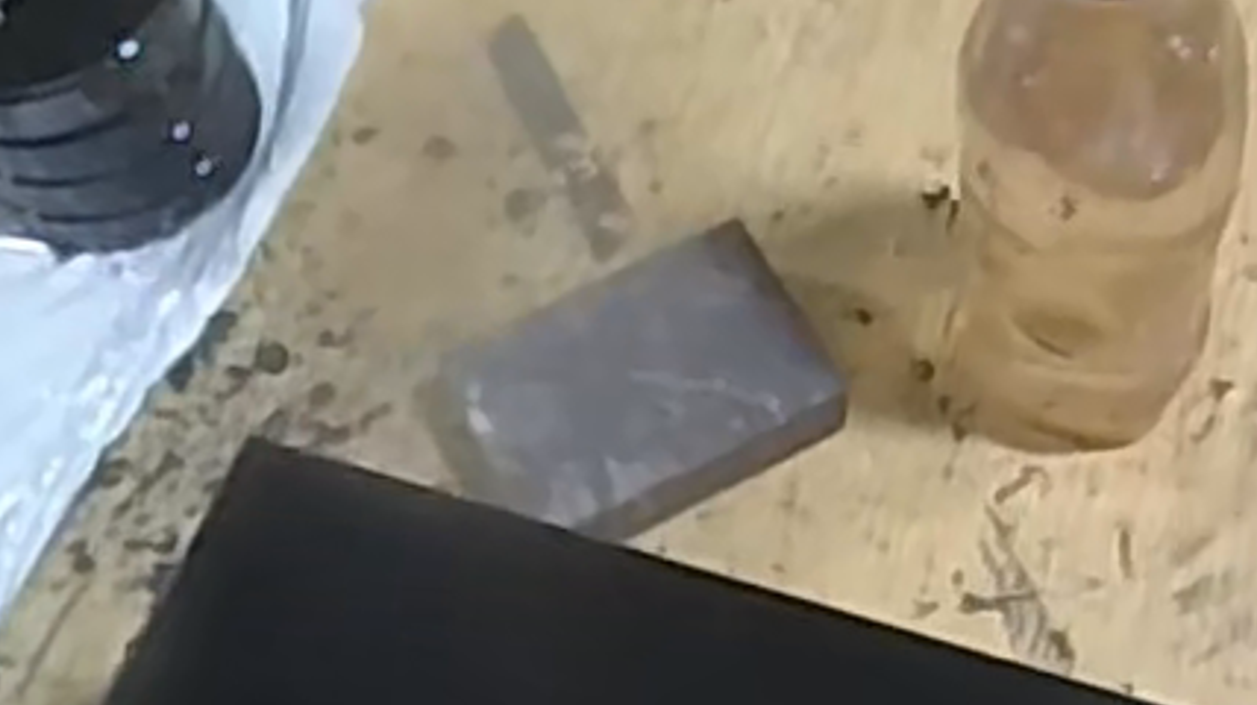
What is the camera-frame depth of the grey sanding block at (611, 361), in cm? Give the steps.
Edges: (463, 490), (808, 317)
Physical span across the view ~ 11.2 cm
Span in the image = sqrt((808 - 463)**2 + (490 - 317)**2) = 386 px
Focal length ~ 1960 px
Depth = focal length * physical span / span in the image = 1960 * 11.2 / 386 = 56.9 cm
